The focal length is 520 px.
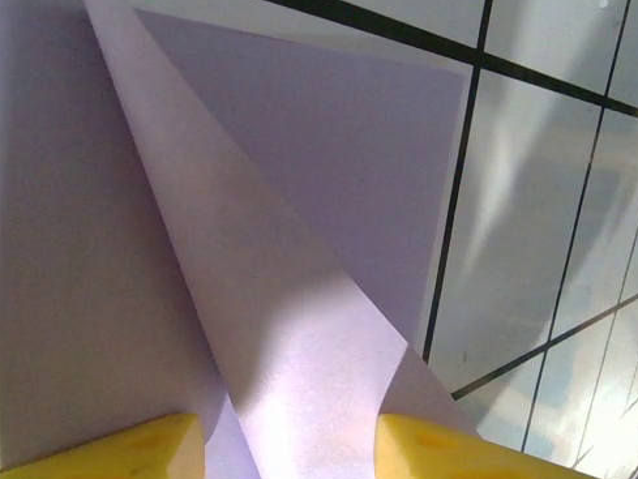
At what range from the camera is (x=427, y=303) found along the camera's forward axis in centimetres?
14.2

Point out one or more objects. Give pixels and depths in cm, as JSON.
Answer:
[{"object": "sheet", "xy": [307, 129], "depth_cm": 9.5}]

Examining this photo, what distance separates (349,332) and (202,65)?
48 mm

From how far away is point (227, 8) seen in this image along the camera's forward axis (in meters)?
0.077

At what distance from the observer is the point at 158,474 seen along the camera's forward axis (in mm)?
67

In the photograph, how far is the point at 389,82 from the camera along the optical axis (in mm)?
109

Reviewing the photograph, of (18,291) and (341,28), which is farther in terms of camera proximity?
(341,28)

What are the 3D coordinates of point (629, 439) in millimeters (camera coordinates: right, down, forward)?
(255, 165, 440)

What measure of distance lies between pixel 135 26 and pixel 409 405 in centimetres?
7.4

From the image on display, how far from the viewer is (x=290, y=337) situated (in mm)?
83

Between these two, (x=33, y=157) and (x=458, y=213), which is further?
(x=458, y=213)

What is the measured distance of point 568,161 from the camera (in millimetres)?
192

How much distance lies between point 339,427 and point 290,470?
0.013 metres

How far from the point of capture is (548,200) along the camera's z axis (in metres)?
0.187

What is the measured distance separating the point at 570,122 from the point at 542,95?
0.096 ft

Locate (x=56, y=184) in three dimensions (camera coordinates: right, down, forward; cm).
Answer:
(-3.4, -0.7, 6.5)

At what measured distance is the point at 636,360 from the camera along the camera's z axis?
375 mm

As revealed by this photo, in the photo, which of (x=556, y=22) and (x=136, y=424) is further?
(x=556, y=22)
